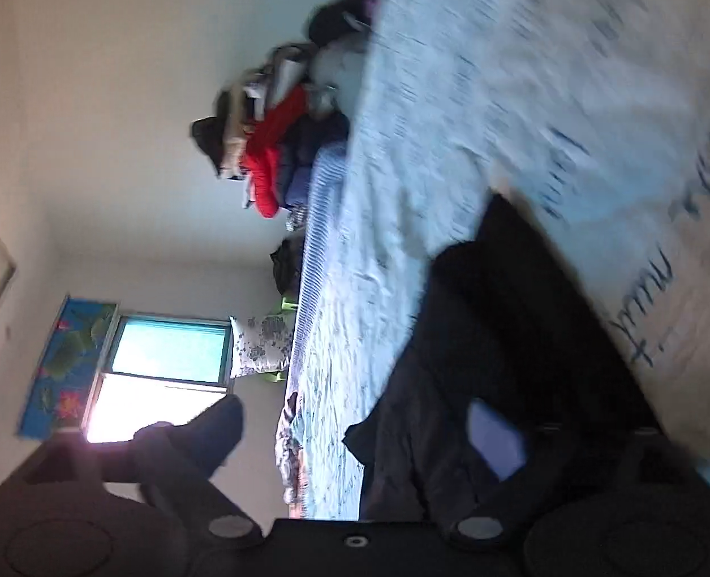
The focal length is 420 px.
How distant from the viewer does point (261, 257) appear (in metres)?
3.365

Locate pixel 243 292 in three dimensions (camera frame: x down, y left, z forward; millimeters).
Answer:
(29, 891, 3287)

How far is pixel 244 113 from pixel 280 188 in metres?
0.489

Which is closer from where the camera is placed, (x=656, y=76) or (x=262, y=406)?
(x=656, y=76)

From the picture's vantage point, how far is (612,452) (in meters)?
0.074

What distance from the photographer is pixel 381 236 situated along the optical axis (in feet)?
1.497

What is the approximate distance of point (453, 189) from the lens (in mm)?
268

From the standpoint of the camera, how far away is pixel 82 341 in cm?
266.6

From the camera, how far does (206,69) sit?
86.26 inches

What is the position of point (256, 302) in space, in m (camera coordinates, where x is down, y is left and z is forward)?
(0.109, 0.773, 3.244)

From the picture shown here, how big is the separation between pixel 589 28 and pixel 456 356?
15.7 centimetres

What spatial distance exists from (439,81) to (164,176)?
9.361 ft

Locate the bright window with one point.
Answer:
(168, 349)

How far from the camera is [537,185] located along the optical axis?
0.172 meters

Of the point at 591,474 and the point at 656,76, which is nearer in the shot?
the point at 591,474

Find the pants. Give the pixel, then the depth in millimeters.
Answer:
(496, 338), 163 millimeters

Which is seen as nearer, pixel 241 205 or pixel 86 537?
pixel 86 537

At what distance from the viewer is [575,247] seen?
0.478 feet

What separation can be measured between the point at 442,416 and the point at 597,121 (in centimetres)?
15.1
